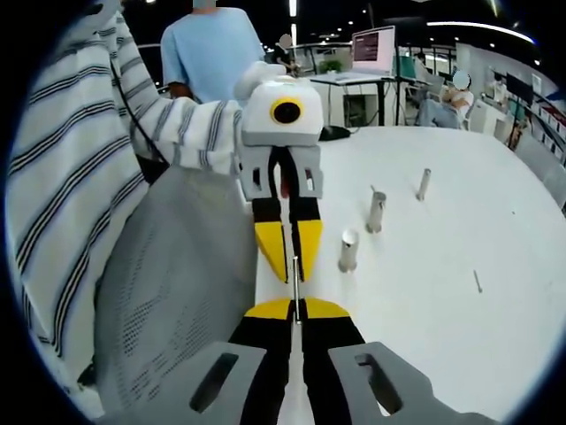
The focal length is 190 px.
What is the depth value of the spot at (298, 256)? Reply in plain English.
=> I'd estimate 14.2 cm.
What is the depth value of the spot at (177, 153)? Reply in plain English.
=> I'd estimate 23.7 cm.
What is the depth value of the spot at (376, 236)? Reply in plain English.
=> I'd estimate 26.1 cm.
